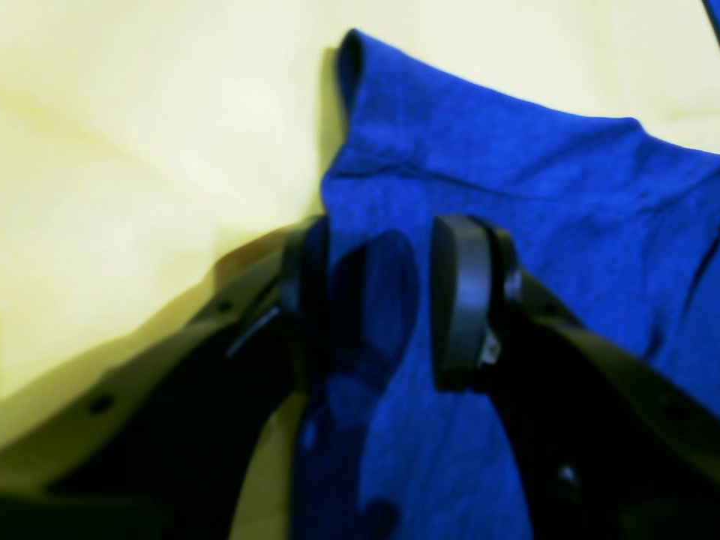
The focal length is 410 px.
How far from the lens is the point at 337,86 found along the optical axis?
5.49 inches

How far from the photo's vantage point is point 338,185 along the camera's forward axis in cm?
13.1

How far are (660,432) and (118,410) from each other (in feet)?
0.245

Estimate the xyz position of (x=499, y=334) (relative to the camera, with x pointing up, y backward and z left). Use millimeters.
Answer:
(-14, -87, -31)

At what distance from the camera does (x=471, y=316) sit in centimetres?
8.6

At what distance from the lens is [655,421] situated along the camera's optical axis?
0.171 feet

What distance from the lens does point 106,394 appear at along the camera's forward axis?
0.064 m

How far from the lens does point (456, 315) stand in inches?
3.42

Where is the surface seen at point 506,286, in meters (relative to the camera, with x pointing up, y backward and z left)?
(-0.003, -0.086, -0.032)

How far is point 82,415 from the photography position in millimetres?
60

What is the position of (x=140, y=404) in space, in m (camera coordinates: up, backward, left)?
(-0.019, -0.061, 0.031)

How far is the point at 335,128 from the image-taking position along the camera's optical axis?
138 millimetres

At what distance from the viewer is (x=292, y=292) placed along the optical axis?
9.0 cm
